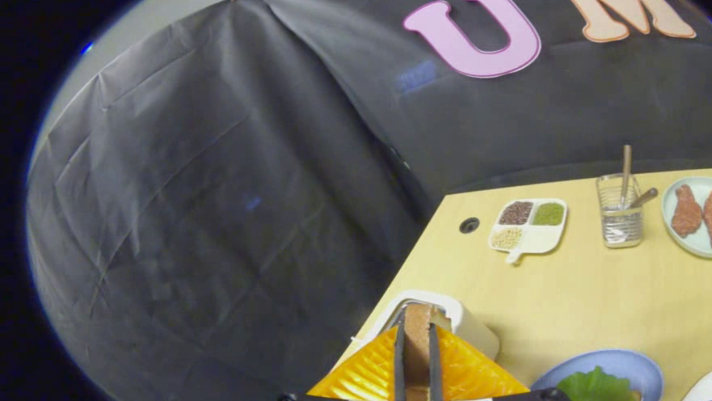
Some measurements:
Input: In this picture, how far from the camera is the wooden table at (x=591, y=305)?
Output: 9.7 inches or so.
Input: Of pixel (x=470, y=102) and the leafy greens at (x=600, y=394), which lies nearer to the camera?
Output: It looks like the leafy greens at (x=600, y=394) is nearer.
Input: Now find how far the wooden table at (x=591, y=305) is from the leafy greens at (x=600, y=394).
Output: Best guess: 6.9 inches.
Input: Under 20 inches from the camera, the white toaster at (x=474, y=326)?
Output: yep
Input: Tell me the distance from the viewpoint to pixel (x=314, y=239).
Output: Its depth is about 29.9 inches.
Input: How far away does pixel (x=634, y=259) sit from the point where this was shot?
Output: Its depth is about 9.3 inches.
